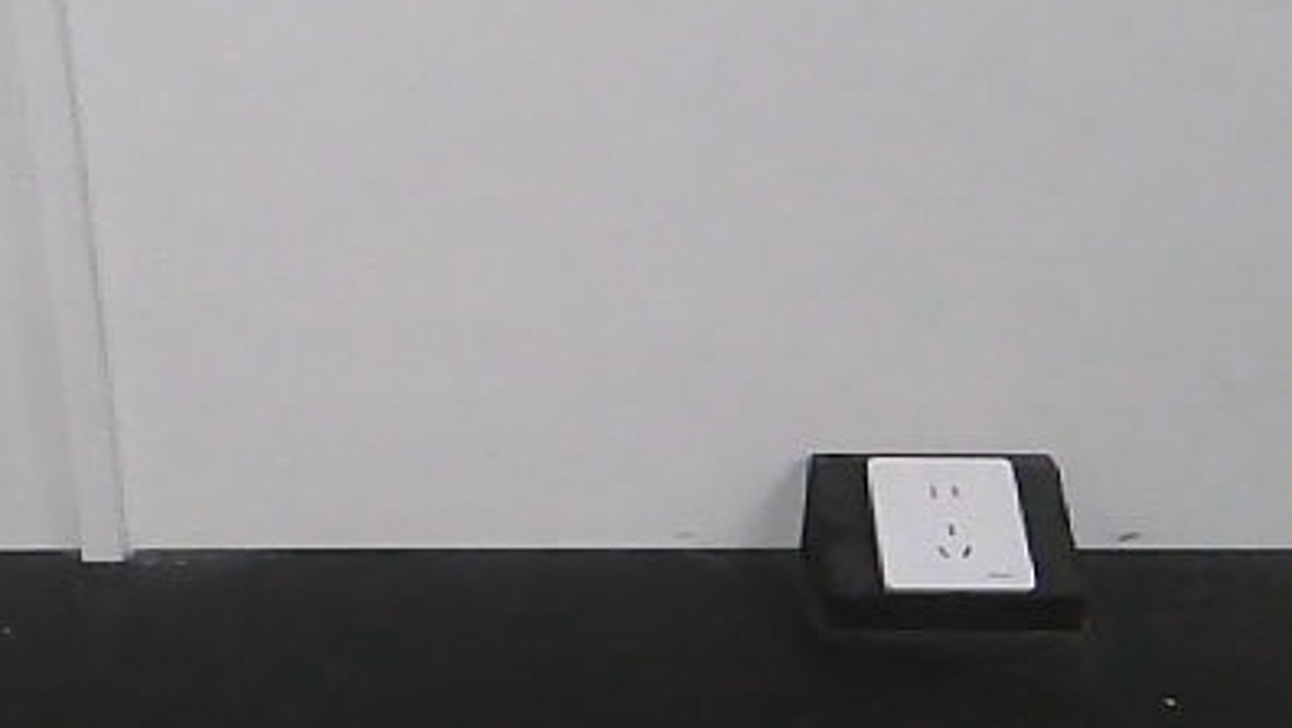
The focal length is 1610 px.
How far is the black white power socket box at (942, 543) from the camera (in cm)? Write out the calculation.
Opposite edges: (942, 455), (942, 631)
Physical span: about 10.6 cm
Span in the image = 631 - 455 = 176 px
Depth = focal length * physical span / span in the image = 1610 * 10.6 / 176 = 97.0 cm
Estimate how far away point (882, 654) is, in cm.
91.6
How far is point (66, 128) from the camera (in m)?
0.883
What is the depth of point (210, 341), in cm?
94.7
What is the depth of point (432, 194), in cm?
91.4
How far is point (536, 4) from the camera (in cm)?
86.7
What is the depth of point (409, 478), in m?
0.993
